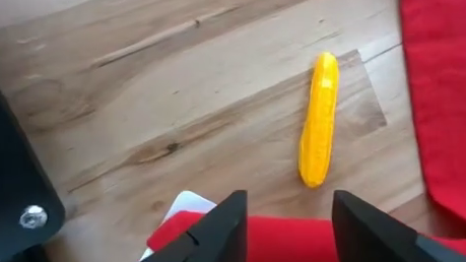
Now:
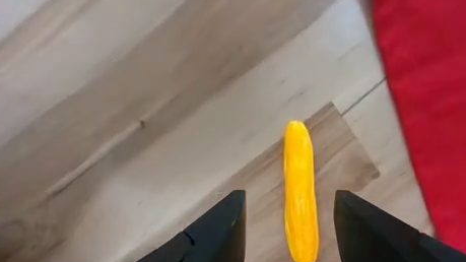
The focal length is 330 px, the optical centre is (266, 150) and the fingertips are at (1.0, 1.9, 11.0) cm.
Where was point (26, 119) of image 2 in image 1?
out of view
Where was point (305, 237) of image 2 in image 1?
[319, 153]
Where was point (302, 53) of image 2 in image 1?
[341, 2]
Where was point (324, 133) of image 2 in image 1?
[347, 74]
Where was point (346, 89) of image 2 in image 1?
[371, 43]
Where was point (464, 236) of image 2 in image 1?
[450, 199]
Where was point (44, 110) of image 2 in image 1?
out of view
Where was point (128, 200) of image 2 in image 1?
[166, 88]
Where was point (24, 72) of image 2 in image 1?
out of view
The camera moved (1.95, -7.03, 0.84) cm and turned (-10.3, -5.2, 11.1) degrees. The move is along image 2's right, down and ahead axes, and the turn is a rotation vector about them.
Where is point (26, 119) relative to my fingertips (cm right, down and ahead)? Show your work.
In image 1: out of view, so can't triangulate
Depth: about 13.2 cm
Right of the camera = (x - centre x) * depth / focal length = (26 - 266) * 13.2 / 330 = -9.6 cm
Down from the camera = (y - centre y) * depth / focal length = (119 - 150) * 13.2 / 330 = -1.2 cm
From the fingertips = (right, down, depth) - fingertips = (-9.6, -1.2, 13.2) - (1.0, 1.9, 11.0) = (-10.6, -3.1, 2.2) cm
Is that point where the fingertips would close? no
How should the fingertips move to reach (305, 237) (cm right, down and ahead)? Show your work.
In image 1: (319, 153)
Lens distortion: small
Without the rotation = (319, 153) rotated by (10.3, 5.2, -11.1) degrees = (345, 79)
Parallax in y = 79 - 237 = -158 px
Pixels from centre = 79 - 150 = -71 px
Depth = (focal length * move down - pixels from centre * move ahead) / parallax = (330 * (-7.03) - (-71) * 0.84) / (-158) = (-2319.9 - (-59.64)) / (-158) = -2260.26 / (-158) = 14.3 cm
Right of the camera = (x - centre x) * depth / focal length = (305 - 266) * 14.3 / 330 = 1.7 cm
Down from the camera = (y - centre y) * depth / focal length = (237 - 150) * 14.3 / 330 = 3.8 cm
From the fingertips = (right, down, depth) - fingertips = (1.7, 3.8, 14.3) - (1.0, 1.9, 11.0) = (0.7, 1.9, 3.3) cm
Is that point where the fingertips would close? no
